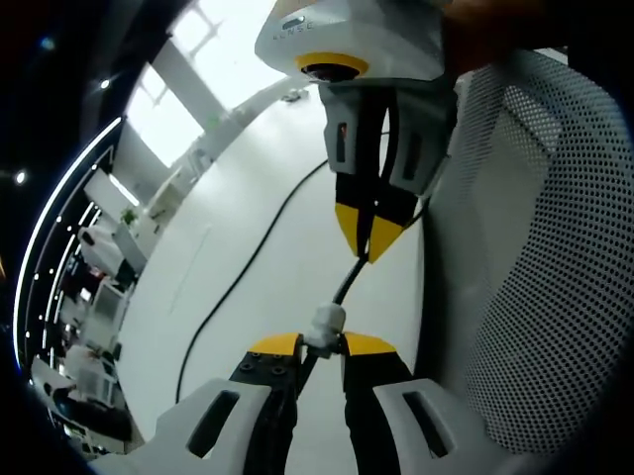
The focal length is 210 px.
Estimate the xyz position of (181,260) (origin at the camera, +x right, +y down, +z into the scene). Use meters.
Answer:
(-0.441, 0.068, 0.561)

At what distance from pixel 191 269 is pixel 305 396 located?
45.7 cm

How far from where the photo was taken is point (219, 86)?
1960mm

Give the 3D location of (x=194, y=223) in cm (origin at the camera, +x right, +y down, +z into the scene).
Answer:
(-47.1, -6.0, 68.4)

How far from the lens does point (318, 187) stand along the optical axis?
0.42 meters

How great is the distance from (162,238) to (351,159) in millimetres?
1104

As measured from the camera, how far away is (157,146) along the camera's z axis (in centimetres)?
280.8

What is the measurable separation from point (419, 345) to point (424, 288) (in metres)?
0.07

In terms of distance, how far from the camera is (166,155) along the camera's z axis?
117.24 inches

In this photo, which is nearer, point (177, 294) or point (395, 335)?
point (395, 335)

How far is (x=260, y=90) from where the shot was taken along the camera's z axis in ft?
6.62

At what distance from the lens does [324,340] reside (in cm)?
10.2

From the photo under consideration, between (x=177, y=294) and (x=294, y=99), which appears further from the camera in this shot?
(x=294, y=99)

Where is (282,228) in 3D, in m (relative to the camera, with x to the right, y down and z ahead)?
(-0.071, -0.021, 0.394)

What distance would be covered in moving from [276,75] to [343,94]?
258.4 cm

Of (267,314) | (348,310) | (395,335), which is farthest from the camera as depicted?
(267,314)

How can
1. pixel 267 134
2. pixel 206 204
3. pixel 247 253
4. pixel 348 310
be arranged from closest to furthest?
1. pixel 348 310
2. pixel 247 253
3. pixel 206 204
4. pixel 267 134

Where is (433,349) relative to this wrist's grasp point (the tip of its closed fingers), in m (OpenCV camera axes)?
(0.113, 0.056, 0.056)

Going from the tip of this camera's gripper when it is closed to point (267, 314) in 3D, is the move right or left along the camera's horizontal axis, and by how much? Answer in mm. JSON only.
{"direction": "left", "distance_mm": 82}

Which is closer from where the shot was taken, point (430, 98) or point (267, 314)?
point (430, 98)

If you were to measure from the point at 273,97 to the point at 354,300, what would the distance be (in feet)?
8.43

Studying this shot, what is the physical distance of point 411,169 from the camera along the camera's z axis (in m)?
0.10

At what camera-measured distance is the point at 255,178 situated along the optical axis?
62.0 cm

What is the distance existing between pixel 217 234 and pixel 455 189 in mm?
544

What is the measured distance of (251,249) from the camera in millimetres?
403

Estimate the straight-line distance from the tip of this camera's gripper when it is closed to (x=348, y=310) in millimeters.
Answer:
131

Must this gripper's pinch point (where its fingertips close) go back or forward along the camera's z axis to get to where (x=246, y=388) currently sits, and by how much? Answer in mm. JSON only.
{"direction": "back", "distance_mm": 58}
